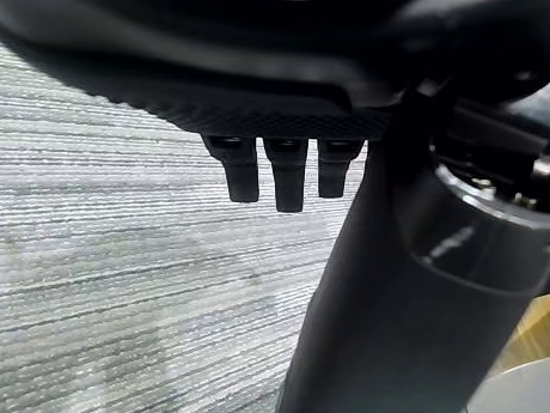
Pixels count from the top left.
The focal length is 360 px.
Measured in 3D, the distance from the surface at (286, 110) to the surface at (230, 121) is 1.3 centimetres.
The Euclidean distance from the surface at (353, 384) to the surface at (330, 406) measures 0.7 centimetres.
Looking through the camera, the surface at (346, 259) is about 6.1 centimetres away.
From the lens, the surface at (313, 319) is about 6.9 centimetres away.
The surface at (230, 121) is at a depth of 7.5 centimetres.
